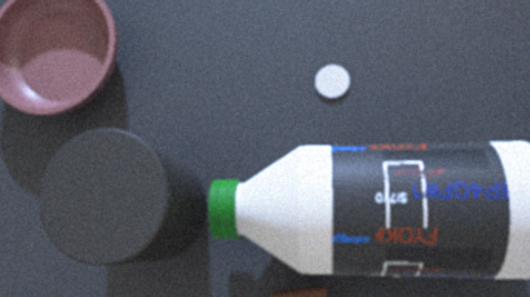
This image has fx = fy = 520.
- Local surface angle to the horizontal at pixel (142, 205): 0°
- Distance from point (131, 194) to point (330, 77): 138 mm
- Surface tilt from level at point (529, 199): 4°
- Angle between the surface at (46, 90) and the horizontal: 1°
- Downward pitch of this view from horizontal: 78°
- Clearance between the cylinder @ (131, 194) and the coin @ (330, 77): 85 mm
